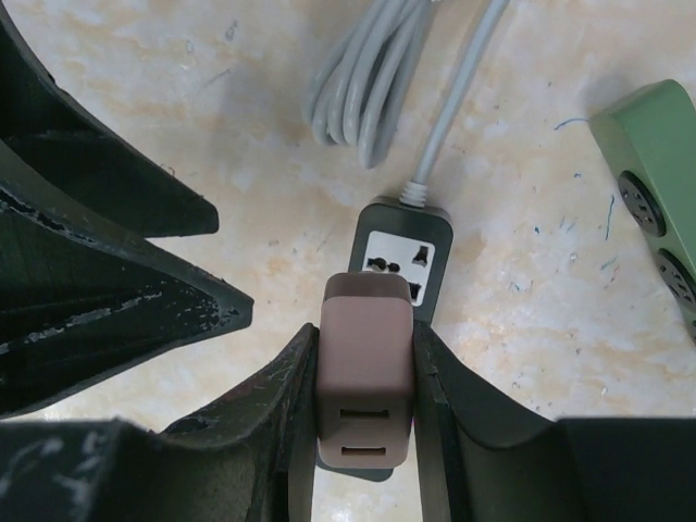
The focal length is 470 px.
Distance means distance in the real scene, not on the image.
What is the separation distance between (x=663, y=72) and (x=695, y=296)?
0.372 feet

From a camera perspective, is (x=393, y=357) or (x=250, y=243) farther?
(x=250, y=243)

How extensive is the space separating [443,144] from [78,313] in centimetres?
18.7

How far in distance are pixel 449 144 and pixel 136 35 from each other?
0.18 meters

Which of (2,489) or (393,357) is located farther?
(393,357)

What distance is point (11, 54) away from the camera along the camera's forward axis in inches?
6.34

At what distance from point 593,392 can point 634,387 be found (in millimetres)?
24

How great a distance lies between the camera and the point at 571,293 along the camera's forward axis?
10.13 inches

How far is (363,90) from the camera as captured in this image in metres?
0.21

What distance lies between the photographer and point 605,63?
22.8 cm

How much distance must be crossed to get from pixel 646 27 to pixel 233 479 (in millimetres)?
273

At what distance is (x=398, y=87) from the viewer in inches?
9.39

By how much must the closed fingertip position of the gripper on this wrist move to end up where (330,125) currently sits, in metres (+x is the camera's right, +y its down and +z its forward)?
(-0.016, -0.086, 0.077)

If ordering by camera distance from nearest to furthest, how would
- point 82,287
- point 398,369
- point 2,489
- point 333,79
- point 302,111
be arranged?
1. point 2,489
2. point 398,369
3. point 82,287
4. point 333,79
5. point 302,111

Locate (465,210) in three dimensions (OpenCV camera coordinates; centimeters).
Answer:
(6.6, -2.8, 25.7)

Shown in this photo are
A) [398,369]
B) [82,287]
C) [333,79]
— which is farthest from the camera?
[333,79]

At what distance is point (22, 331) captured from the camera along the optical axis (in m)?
0.14

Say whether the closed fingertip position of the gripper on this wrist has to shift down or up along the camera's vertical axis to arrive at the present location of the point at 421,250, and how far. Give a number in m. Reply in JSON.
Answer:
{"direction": "up", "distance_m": 0.027}

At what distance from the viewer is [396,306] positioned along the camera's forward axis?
134mm

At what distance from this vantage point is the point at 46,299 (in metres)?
0.14

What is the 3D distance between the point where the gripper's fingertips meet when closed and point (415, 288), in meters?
0.10

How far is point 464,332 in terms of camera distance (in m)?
0.27

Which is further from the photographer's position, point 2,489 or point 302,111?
point 302,111

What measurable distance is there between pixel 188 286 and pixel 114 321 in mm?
24

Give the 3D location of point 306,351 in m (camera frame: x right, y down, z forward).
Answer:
(-0.010, 0.022, 0.116)

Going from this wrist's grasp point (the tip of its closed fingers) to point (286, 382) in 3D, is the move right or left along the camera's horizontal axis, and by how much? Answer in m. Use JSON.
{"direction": "left", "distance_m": 0.020}

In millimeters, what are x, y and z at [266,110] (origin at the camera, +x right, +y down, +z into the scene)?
(-44, -83, 263)
